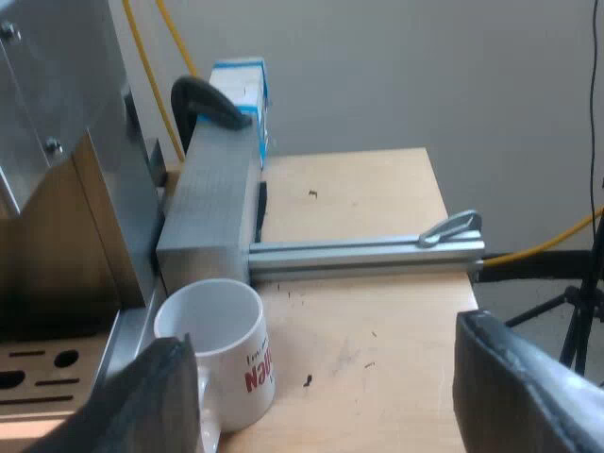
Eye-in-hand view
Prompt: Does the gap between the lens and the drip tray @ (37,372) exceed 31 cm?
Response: yes

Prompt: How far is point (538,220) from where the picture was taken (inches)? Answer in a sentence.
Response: From the lens, point (538,220) is about 62.6 in away.

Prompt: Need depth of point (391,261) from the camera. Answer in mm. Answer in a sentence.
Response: In camera coordinates, point (391,261) has a depth of 596 mm.

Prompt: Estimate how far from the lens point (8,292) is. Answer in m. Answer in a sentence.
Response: Point (8,292) lies at roughly 0.493 m from the camera.

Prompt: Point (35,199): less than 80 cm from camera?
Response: yes

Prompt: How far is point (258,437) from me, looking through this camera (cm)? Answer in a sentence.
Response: The depth of point (258,437) is 45.9 cm.

